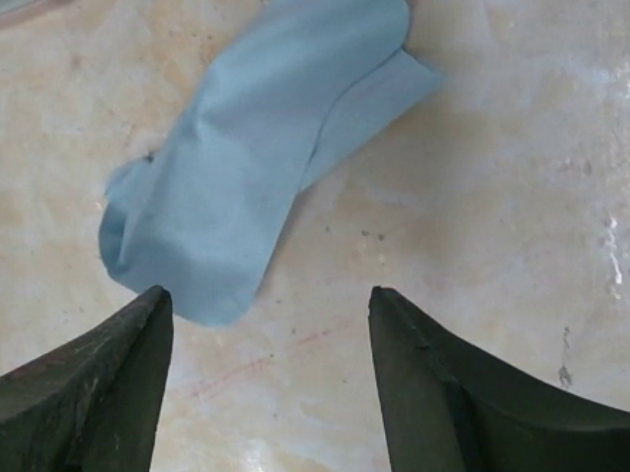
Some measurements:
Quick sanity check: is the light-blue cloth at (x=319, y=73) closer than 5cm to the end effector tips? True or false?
False

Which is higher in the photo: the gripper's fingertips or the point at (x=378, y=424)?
The gripper's fingertips

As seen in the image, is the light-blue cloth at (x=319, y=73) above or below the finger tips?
Above

